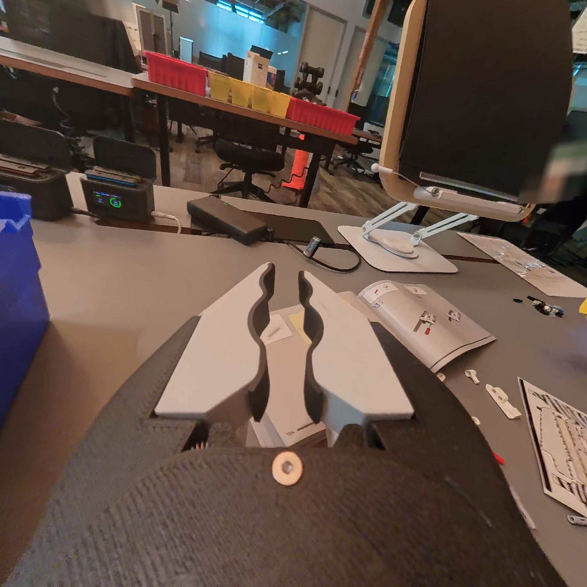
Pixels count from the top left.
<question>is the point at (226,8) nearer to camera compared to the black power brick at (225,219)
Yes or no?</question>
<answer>no</answer>
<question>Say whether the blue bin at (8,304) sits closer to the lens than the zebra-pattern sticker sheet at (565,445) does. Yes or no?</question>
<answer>yes</answer>
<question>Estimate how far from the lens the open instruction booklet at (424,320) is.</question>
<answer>303 mm</answer>
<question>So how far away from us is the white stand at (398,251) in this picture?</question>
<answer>502 mm</answer>
